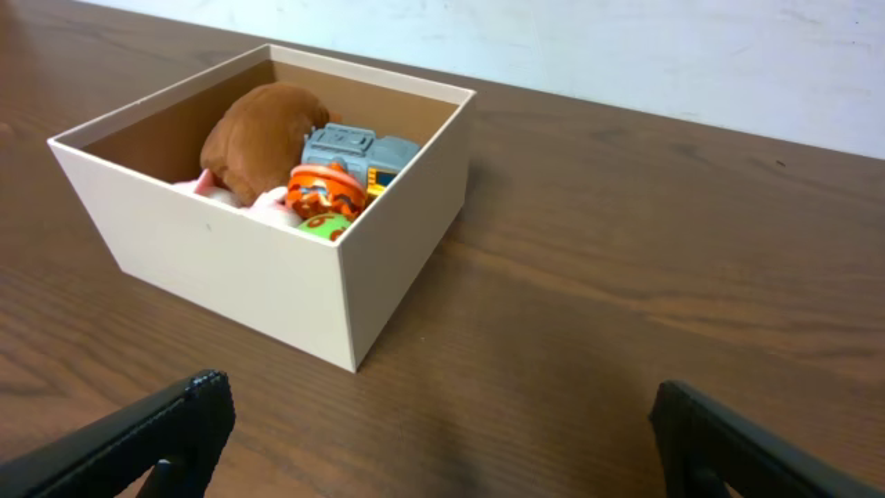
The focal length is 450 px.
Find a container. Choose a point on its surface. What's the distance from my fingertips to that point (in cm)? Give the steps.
Where the fingertips would meet: pixel (437, 412), depth ~ 9.5 cm
Container: pixel (277, 282), depth ~ 23.3 cm
Ahead = object depth - fingertip depth = 23.3 - 9.5 = 13.8 cm
Right of the fingertips ~ -8.4 cm
Down from the fingertips ~ -1.6 cm
Distance = sqrt(ahead**2 + right**2 + down**2) = sqrt(13.8**2 + (-8.4)**2 + (-1.6)**2) = 16.2 cm
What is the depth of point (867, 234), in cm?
39.3
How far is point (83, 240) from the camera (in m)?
0.331
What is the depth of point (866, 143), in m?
0.494
